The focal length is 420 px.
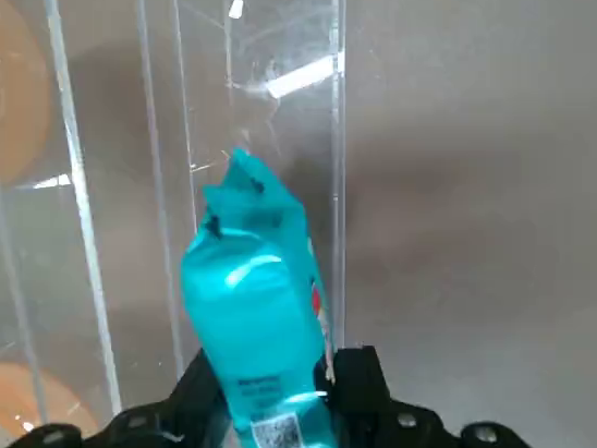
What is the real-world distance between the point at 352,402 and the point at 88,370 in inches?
7.69

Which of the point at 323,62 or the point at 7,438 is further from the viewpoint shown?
the point at 323,62

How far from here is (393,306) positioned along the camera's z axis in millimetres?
201

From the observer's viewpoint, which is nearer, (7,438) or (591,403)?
(7,438)

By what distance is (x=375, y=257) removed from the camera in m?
0.20

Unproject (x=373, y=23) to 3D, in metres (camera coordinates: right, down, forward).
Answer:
(0.031, -0.083, 0.173)

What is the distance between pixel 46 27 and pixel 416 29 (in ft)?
0.55

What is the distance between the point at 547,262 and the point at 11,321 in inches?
11.21

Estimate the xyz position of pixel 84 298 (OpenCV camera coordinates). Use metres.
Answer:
(-0.116, 0.040, 0.232)

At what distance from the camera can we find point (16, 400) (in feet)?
0.46

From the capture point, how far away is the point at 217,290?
9.8 centimetres

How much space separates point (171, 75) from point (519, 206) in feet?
0.54

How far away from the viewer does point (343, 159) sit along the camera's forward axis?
0.19m

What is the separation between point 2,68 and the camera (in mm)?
113

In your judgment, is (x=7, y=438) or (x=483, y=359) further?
(x=483, y=359)

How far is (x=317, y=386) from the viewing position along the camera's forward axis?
110 millimetres

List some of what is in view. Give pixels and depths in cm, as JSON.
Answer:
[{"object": "potato chips", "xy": [257, 348], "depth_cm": 10.4}]

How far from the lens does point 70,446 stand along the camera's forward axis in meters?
0.09
